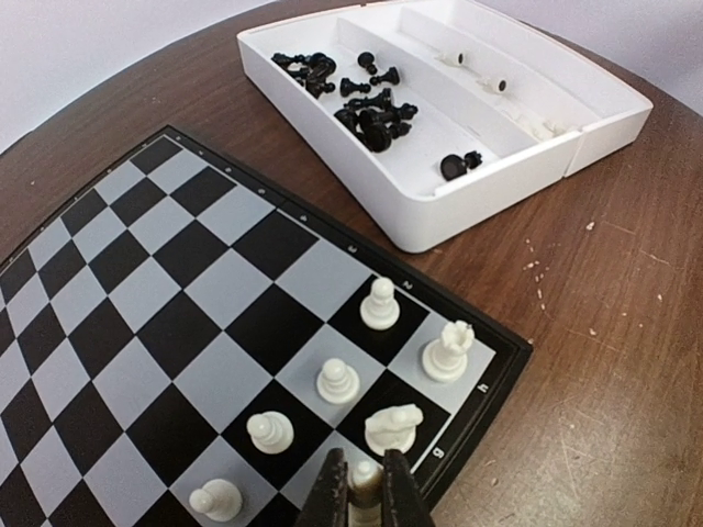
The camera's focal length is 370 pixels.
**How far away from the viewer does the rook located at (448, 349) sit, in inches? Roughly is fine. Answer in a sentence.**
The z-distance from the camera to the rook located at (448, 349) is 5 in.

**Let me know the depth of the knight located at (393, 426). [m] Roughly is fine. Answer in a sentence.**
The knight located at (393, 426) has a depth from the camera of 0.10 m.

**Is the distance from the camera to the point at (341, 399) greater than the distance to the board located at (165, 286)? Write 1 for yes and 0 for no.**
0

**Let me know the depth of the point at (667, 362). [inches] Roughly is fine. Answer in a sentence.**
The point at (667, 362) appears at a camera distance of 6 in.

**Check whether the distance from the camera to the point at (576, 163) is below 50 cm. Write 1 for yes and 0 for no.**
1

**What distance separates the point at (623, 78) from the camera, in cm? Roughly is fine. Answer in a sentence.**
The point at (623, 78) is at a depth of 35 cm.

